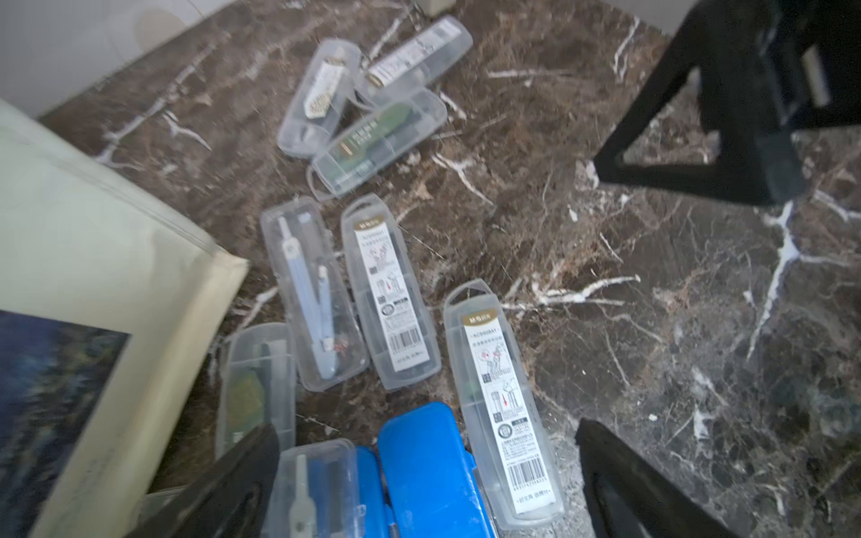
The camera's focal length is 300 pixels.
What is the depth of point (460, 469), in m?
0.18
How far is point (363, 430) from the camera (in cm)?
20.1
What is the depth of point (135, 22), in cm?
33.8
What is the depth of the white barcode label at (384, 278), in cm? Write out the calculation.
Real span ≈ 10.7 cm
Edges: (365, 220), (413, 366)
Apparent span = sqrt((413 - 365)^2 + (366 - 220)^2) = 154 px
Depth = focal length * real span / apparent span = 300 * 10.7 / 154 = 20.8 cm
